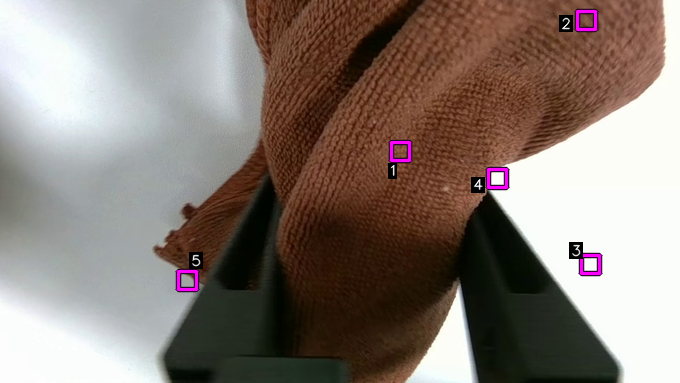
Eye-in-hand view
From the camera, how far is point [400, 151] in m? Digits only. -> 0.094
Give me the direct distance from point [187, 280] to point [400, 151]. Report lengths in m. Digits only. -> 0.102
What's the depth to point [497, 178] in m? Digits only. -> 0.130
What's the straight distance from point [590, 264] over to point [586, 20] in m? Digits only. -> 0.101
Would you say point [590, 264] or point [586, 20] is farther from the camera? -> point [590, 264]
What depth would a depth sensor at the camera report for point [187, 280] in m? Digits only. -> 0.149
